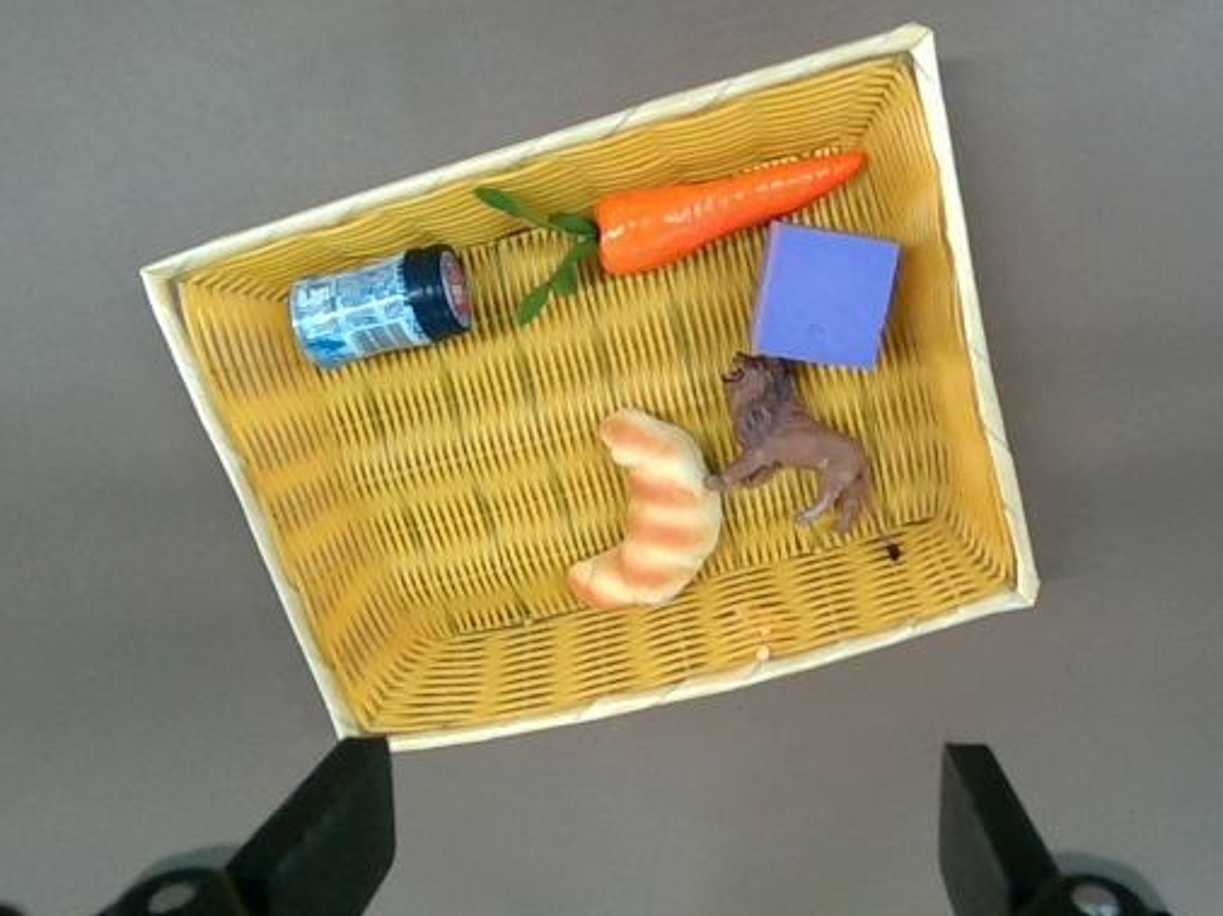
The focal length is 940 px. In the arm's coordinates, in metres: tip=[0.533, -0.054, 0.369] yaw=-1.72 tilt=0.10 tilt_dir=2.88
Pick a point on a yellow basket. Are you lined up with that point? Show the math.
Yellow basket: pixel (968, 327)
Going straight down, the gripper lands at: (719, 389)
Error right in the picture ~ 0.119 m
Error up in the picture ~ 0.041 m
Picture right, in the arm's axes = (cos(yaw), sin(yaw)) = (cos(-1.72), sin(-1.72)) = (-0.149, -0.989)
Picture up, in the arm's axes = (-sin(yaw), cos(yaw)) = (0.989, -0.149)
Move = error right * picture right + error up * picture up = 0.119 * (-0.149, -0.989) + 0.041 * (0.989, -0.149) = (0.023, -0.124) m
Target = tip + move = (0.533, -0.054) + (0.023, -0.124) = (0.556, -0.178) m
Length of the move = sqrt(0.023**2 + (-0.124)**2) = 0.126 m
Lined up (within 0.02 m)? 0.126 >= 0.02, so no
